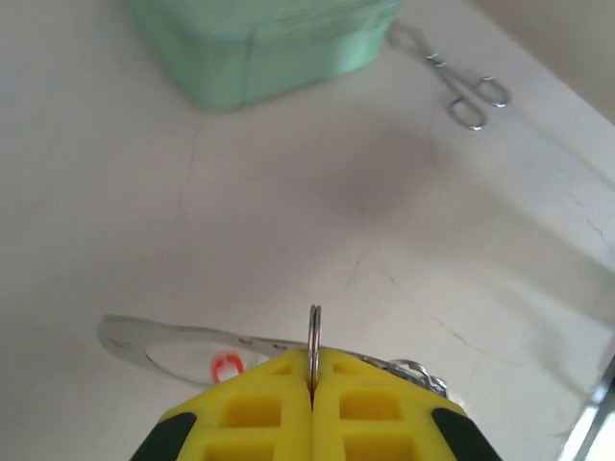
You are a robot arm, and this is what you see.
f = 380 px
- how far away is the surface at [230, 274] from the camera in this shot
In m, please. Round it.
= 0.31
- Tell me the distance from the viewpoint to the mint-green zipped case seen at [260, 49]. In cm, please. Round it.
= 33
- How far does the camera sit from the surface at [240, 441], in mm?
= 59
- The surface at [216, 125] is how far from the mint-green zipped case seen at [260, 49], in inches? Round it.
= 3
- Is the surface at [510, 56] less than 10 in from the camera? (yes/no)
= no
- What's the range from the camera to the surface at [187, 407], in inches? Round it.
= 3
